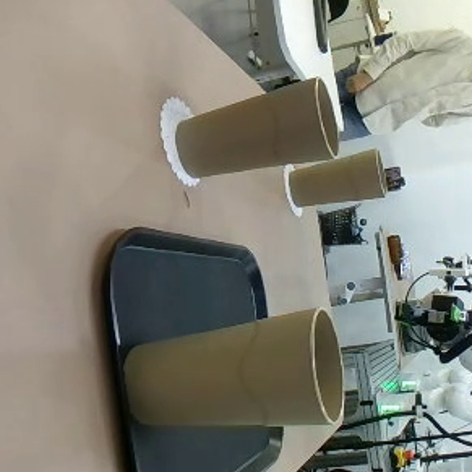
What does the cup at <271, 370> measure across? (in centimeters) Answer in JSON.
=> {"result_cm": 7.1}
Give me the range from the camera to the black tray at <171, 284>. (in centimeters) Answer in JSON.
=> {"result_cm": 53.4}
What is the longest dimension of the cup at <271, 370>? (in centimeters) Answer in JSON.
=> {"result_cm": 16.8}
